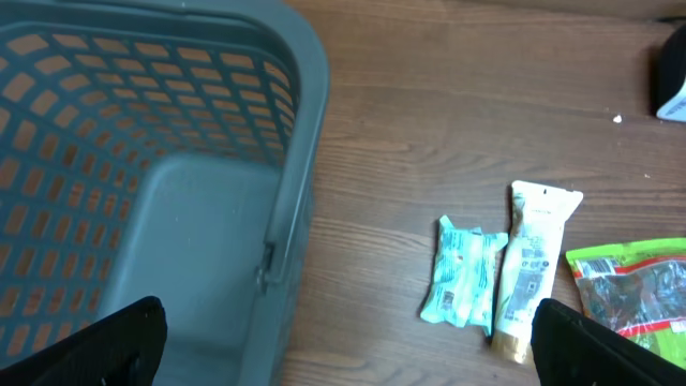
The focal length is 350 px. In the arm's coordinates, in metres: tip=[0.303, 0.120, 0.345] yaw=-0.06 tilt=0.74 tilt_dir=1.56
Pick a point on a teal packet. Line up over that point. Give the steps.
Teal packet: pixel (458, 305)
Spot straight below the gripper: (355, 300)
Error right in the image ~ 0.118 m
Error up in the image ~ -0.005 m
Image right, in the arm's axes = (cos(yaw), sin(yaw)) = (cos(-0.06), sin(-0.06)) = (0.998, -0.060)
Image up, in the arm's axes = (-sin(yaw), cos(yaw)) = (0.060, 0.998)
Move = error right * image right + error up * image up = 0.118 * (0.998, -0.060) + (-0.005) * (0.060, 0.998) = (0.117, -0.012) m
Goal = tip + move = (0.303, 0.120) + (0.117, -0.012) = (0.420, 0.108) m
Length of the move = sqrt(0.117**2 + (-0.012)**2) = 0.118 m
Lined up before the move (within 0.02 m)? 0.118 >= 0.02, so no
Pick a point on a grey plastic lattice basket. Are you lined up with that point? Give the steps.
Grey plastic lattice basket: pixel (163, 92)
Spot straight below the gripper: (355, 300)
Error right in the image ~ -0.177 m
Error up in the image ~ 0.186 m
Image right, in the arm's axes = (cos(yaw), sin(yaw)) = (cos(-0.06), sin(-0.06)) = (0.998, -0.060)
Image up, in the arm's axes = (-sin(yaw), cos(yaw)) = (0.060, 0.998)
Move = error right * image right + error up * image up = -0.177 * (0.998, -0.060) + 0.186 * (0.060, 0.998) = (-0.165, 0.196) m
Goal = tip + move = (0.303, 0.120) + (-0.165, 0.196) = (0.138, 0.316) m
Length of the move = sqrt((-0.165)**2 + 0.196**2) = 0.256 m
Lined up (within 0.02 m)? 0.256 >= 0.02, so no
